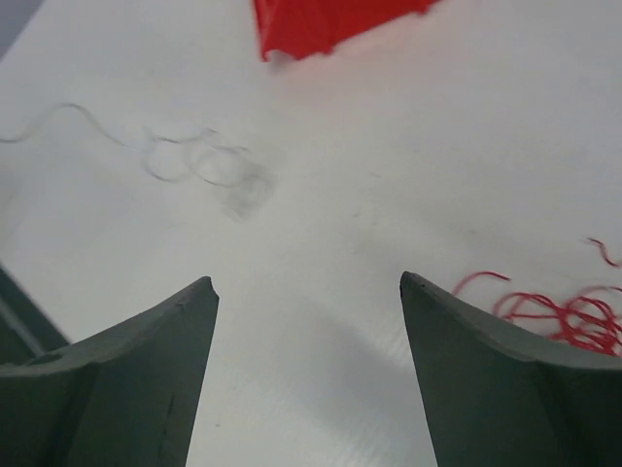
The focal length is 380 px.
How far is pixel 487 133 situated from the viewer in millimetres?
279

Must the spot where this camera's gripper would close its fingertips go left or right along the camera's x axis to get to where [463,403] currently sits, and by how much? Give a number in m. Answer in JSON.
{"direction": "right", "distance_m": 0.038}

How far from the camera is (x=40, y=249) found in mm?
404

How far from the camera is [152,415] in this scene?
0.089 m

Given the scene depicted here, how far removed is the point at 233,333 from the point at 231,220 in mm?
97

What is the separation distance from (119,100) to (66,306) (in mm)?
235

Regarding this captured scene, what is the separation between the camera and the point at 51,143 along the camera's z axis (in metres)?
0.450

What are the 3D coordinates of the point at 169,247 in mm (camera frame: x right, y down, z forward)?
(-131, 8, 347)

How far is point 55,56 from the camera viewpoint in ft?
1.651

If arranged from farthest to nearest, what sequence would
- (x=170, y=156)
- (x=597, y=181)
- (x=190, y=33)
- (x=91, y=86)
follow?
(x=91, y=86)
(x=190, y=33)
(x=170, y=156)
(x=597, y=181)

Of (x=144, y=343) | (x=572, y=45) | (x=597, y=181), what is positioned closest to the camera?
(x=144, y=343)

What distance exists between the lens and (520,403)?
0.066m

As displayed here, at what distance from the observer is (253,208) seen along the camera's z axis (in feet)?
1.078

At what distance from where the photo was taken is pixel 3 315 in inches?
15.48

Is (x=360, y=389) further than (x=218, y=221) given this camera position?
No

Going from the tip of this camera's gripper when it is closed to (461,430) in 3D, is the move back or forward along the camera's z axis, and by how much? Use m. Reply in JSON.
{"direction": "back", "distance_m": 0.056}

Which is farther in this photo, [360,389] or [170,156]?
[170,156]

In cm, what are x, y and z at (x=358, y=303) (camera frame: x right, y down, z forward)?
(3.3, 4.7, 27.5)

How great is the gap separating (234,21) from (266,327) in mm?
326

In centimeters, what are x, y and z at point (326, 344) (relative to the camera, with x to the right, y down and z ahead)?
(1.0, 7.7, 27.4)

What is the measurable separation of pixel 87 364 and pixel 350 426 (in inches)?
8.72

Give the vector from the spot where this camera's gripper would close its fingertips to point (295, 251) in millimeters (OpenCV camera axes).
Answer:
(-12, -7, 154)

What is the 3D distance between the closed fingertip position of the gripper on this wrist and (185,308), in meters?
0.053

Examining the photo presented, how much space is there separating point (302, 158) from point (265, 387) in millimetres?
187

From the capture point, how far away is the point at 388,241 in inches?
11.06

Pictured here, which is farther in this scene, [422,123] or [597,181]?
[422,123]

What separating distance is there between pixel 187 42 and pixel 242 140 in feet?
0.535
